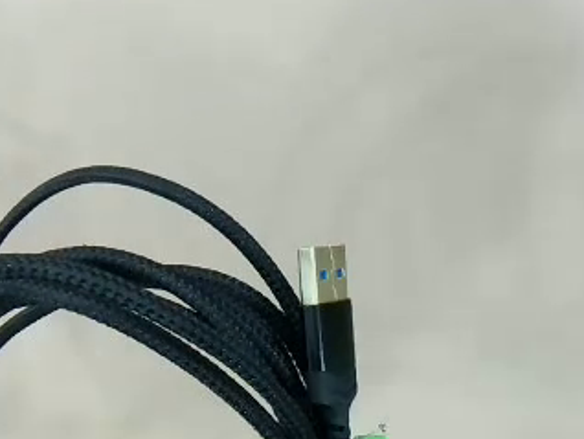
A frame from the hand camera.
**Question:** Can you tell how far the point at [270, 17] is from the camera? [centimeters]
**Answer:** 28.0

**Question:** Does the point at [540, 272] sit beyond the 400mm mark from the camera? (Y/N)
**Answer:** N.

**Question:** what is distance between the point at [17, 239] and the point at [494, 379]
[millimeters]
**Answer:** 218

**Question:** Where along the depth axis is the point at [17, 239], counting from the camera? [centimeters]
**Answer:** 27.7

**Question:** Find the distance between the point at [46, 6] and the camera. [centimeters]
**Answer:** 28.1

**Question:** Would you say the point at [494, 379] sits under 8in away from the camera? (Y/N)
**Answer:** N.

